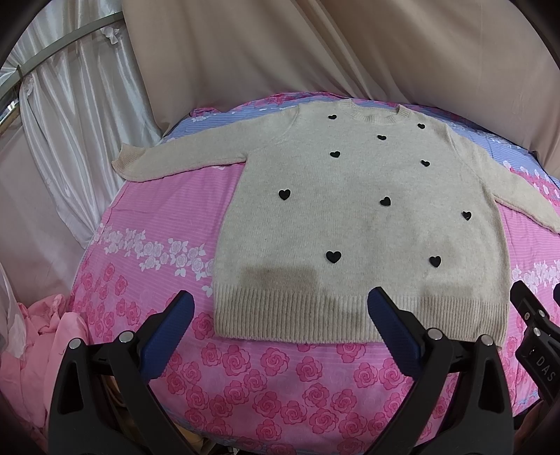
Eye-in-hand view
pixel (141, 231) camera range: 36.7 centimeters
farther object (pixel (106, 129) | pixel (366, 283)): pixel (106, 129)
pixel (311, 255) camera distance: 28.1 centimeters
